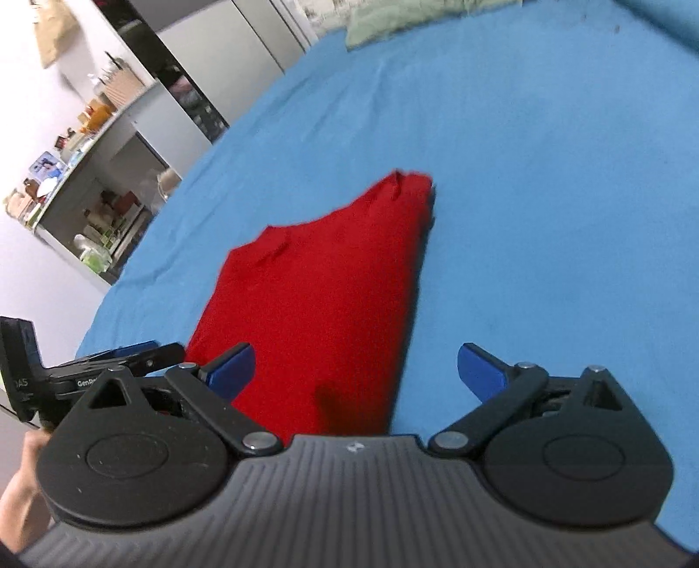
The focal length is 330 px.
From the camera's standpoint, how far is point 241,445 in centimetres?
5.7

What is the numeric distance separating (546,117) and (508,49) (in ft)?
0.89

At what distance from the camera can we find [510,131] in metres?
0.28

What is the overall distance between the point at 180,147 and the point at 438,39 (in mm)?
808

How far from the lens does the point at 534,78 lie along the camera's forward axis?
0.32 meters

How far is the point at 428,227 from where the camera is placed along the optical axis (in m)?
0.25

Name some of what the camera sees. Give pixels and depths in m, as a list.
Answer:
- bed stand shelves (101, 192): 1.011 m

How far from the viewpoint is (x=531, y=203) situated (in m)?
0.22

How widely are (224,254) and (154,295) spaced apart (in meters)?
0.16

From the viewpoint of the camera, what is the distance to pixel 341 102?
1.808 feet

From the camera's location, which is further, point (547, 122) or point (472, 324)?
point (547, 122)

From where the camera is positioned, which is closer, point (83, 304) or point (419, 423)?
point (419, 423)

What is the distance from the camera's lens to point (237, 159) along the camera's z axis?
61.5cm

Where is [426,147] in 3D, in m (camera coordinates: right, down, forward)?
(0.080, -0.141, 0.328)

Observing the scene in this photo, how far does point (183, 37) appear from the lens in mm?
826

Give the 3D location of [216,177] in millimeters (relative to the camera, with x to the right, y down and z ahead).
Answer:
(-285, -208, 614)

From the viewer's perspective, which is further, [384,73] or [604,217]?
[384,73]

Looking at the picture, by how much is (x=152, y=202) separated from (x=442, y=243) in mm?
1176
